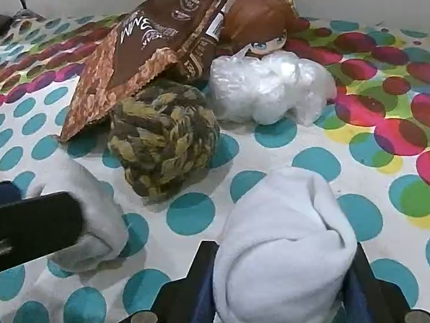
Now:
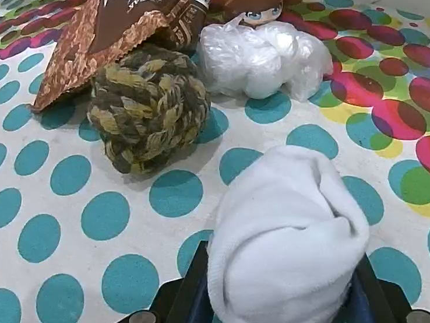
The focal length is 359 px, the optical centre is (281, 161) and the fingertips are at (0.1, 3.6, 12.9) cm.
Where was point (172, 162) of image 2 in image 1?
[187, 186]
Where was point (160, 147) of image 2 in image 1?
[174, 172]
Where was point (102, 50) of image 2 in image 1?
[121, 84]
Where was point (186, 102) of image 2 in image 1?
[196, 131]
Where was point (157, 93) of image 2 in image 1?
[169, 123]
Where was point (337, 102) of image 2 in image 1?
[341, 124]
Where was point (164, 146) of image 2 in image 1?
[177, 171]
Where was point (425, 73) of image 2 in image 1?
[427, 90]
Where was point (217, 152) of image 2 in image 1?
[228, 175]
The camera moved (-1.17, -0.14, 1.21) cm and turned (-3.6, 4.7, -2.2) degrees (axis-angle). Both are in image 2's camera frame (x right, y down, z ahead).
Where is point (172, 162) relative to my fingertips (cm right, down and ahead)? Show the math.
In image 1: (187, 186)
Lens distortion: small
Corrected for the turn = (187, 186) rotated by (3.6, -4.7, 2.2) degrees = (155, 159)
Shift in x = 155 - 172 = -17 px
Pixels from centre = 155 - 281 = -126 px
Depth = (focal length · move right - pixels from centre · move ahead) / shift = (359 · (-1.17) - (-126) · 1.21) / (-17) = (-420.03 - (-152.46)) / (-17) = -267.57 / (-17) = 15.7 cm
Right of the camera = (x - centre x) · depth / focal length = (172 - 281) · 15.7 / 359 = -4.8 cm
Down from the camera = (y - centre y) · depth / focal length = (162 - 161) · 15.7 / 359 = 0.0 cm
From the fingertips = (right, down, depth) - fingertips = (-4.8, 0.0, 15.7) - (0.1, 3.6, 12.9) = (-4.9, -3.6, 2.8) cm
Is that point where the fingertips would close? no
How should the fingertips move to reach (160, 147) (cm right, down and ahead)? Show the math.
In image 1: (174, 172)
Lens distortion: small
Corrected for the turn = (174, 172) rotated by (3.6, -4.7, 2.2) degrees = (141, 145)
Shift in x = 141 - 160 = -19 px
Pixels from centre = 141 - 281 = -140 px
Depth = (focal length · move right - pixels from centre · move ahead) / shift = (359 · (-1.17) - (-140) · 1.21) / (-19) = (-420.03 - (-169.4)) / (-19) = -250.63 / (-19) = 13.2 cm
Right of the camera ≈ -4.6 cm
Down from the camera ≈ -0.5 cm
From the fingertips = (right, down, depth) - fingertips = (-4.6, -0.5, 13.2) - (0.1, 3.6, 12.9) = (-4.7, -4.1, 0.3) cm
Is that point where the fingertips would close? no
